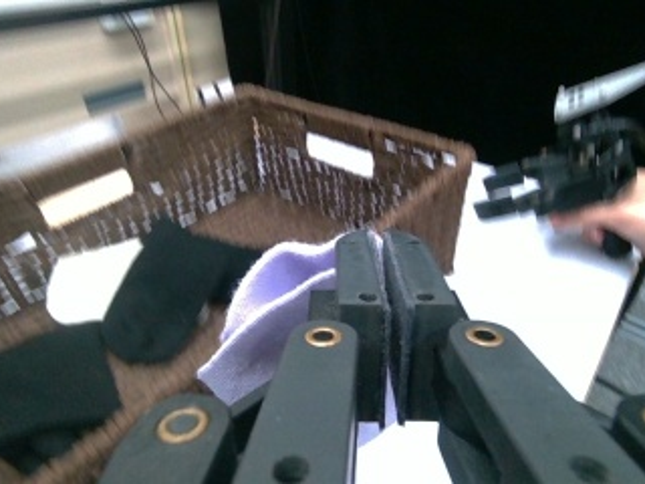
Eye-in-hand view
estimated depth of point [194, 335]	13.3 inches.
how much farther point [315, 85] is than point [248, 184]	46.1 inches.
proximity winner point [508, 126] vs point [111, 293]	Point [111, 293].
